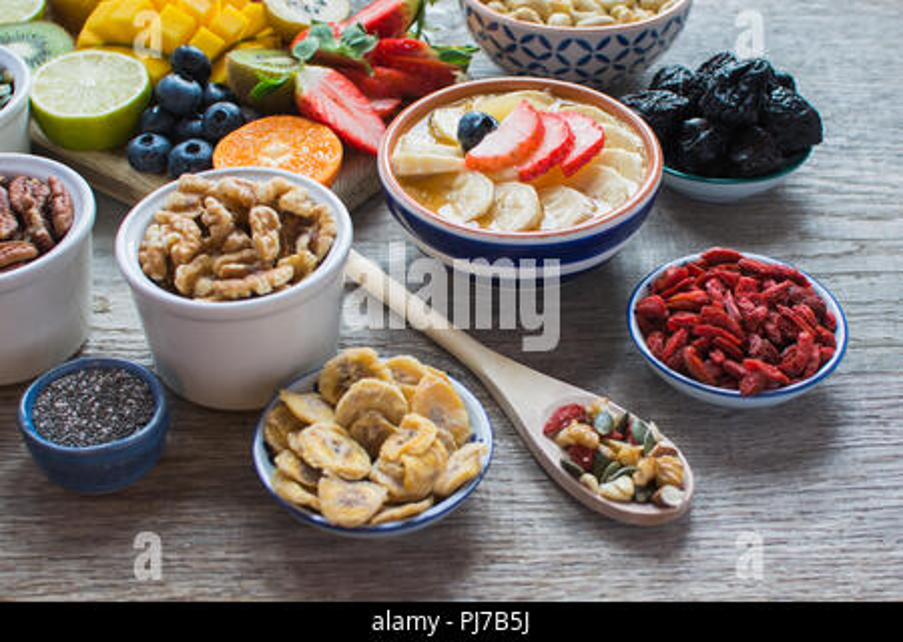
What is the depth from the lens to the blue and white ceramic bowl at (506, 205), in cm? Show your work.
Opposite edges: (378, 176), (661, 176)
True span across the view ~ 12.6 cm
Span in the image = 661 - 378 = 283 px
Focal length ~ 1440 px
Depth = focal length * true span / span in the image = 1440 * 12.6 / 283 = 64.1 cm
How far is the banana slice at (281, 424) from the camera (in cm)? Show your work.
Opposite edges: (294, 415), (266, 444)
True span across the view ~ 1.6 cm
Span in the image = sqrt((294 - 266)**2 + (444 - 415)**2) = 40 px
Depth = focal length * true span / span in the image = 1440 * 1.6 / 40 = 57.6 cm
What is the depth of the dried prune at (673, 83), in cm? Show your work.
Opposite edges: (652, 75), (702, 88)
True span across the view ~ 2.7 cm
Span in the image = sqrt((702 - 652)**2 + (88 - 75)**2) = 52 px
Depth = focal length * true span / span in the image = 1440 * 2.7 / 52 = 74.8 cm
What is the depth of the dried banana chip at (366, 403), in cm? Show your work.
Opposite edges: (335, 410), (408, 403)
True span across the view ~ 3.0 cm
Span in the image = sqrt((408 - 335)**2 + (410 - 403)**2) = 73 px
Depth = focal length * true span / span in the image = 1440 * 3.0 / 73 = 59.2 cm
